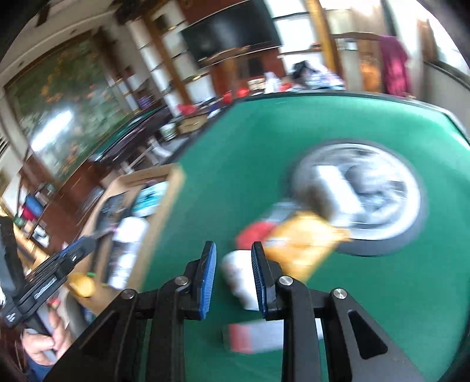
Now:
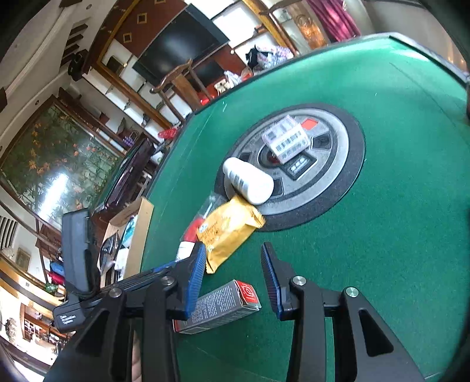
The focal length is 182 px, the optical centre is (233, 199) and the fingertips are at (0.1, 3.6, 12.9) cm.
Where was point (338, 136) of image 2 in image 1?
[411, 189]
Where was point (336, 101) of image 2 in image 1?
[406, 155]
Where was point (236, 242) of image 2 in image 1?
[322, 258]
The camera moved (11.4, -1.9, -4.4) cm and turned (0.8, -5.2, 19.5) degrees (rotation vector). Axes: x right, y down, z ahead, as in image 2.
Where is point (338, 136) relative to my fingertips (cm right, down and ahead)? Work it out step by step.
Same point in image 1: (411, 189)
Lens distortion: too large to triangulate
Depth by eye ~ 18.7 cm
Right of the camera ~ 12.9 cm
Down from the camera ~ -7.7 cm
Offset = (right, down, depth) - fingertips = (12.9, -7.7, 18.7) - (0.1, 3.6, 12.9) = (12.8, -11.3, 5.8) cm
Between the fingers? no
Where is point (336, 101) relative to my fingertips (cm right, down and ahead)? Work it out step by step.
Same point in image 1: (406, 155)
Lens distortion: too large to triangulate
Depth by eye ~ 22.0 cm
Right of the camera ~ 16.1 cm
Down from the camera ~ -15.4 cm
Offset = (right, down, depth) - fingertips = (16.1, -15.4, 22.0) - (0.1, 3.6, 12.9) = (16.0, -19.0, 9.1) cm
Between the fingers? no
